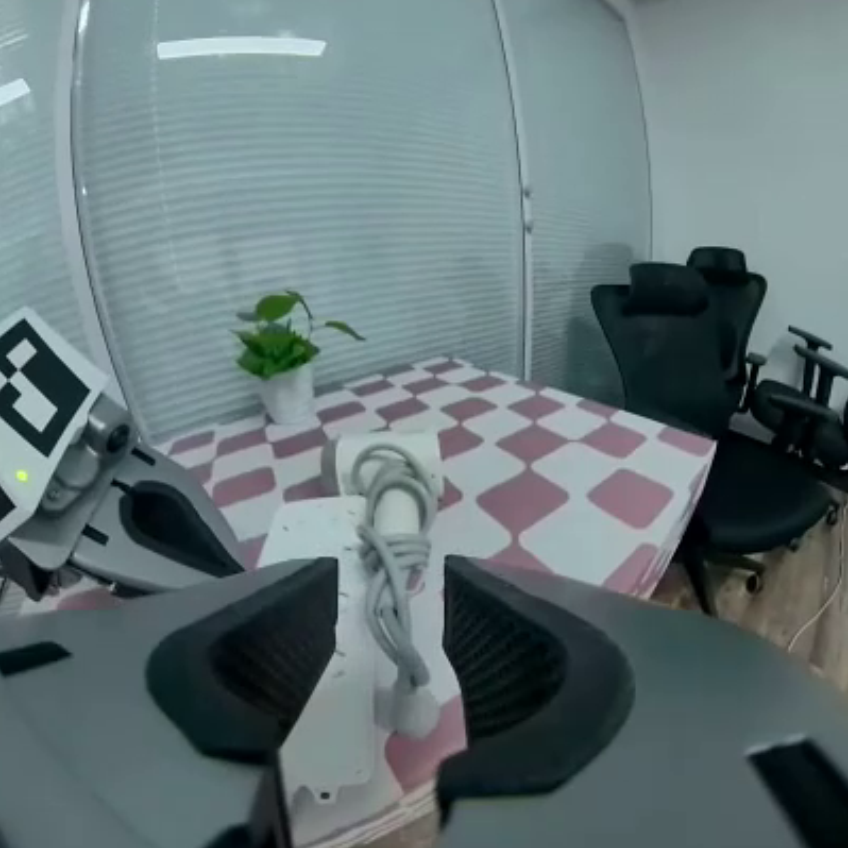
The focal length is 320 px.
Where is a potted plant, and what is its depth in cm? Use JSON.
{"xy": [277, 355], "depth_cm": 49.3}
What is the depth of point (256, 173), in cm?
51.6
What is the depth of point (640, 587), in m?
0.219
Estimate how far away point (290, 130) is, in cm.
51.4
